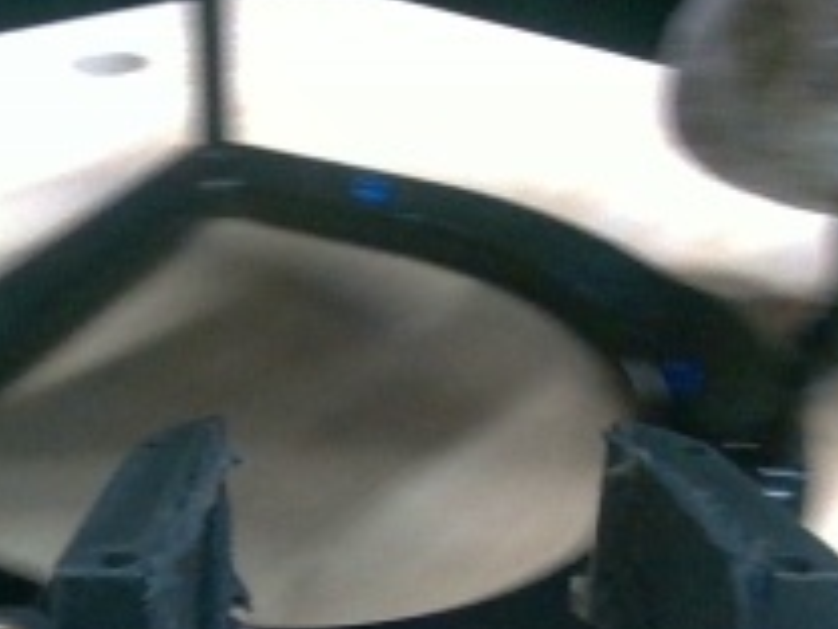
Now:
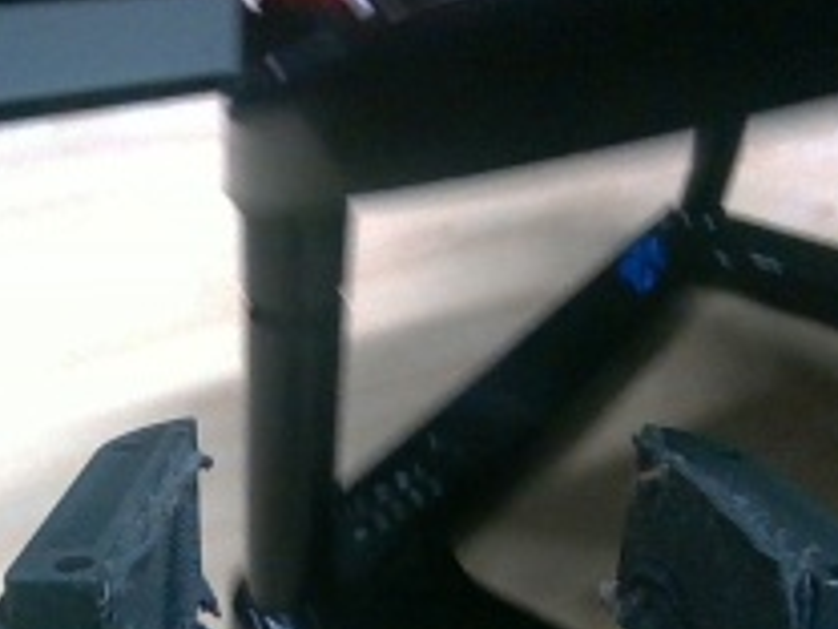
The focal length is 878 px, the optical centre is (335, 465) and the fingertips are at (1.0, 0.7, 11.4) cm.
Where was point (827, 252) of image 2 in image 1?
[341, 172]
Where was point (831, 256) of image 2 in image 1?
[344, 176]
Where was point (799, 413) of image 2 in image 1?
[262, 318]
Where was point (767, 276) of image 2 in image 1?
[276, 201]
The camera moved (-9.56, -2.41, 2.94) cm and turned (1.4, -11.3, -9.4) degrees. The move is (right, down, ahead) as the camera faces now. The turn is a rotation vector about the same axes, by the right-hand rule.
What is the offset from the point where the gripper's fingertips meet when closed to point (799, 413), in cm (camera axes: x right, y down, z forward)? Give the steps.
In image 1: (262, 318)
Lens distortion: small
Corrected for the turn = (262, 318) rotated by (-1.4, 11.3, 9.4) degrees = (458, 343)
Parallax in x = 458 − 799 = -341 px
Pixels from centre = 458 − 335 = 123 px
Depth = (focal length × move right − pixels from centre × move ahead) / parallax = (878 × (-9.56) − 123 × 2.94) / (-341) = (-8393.68 − 361.62) / (-341) = -8755.3 / (-341) = 25.7 cm
Right of the camera = (x − centre x) × depth / focal length = (799 − 335) × 25.7 / 878 = 13.6 cm
Down from the camera = (y − centre y) × depth / focal length = (413 − 465) × 25.7 / 878 = -1.5 cm
Offset = (right, down, depth) − fingertips = (13.6, -1.5, 25.7) − (1.0, 0.7, 11.4) = (12.6, -2.2, 14.3) cm
Is that point where the fingertips would close? no
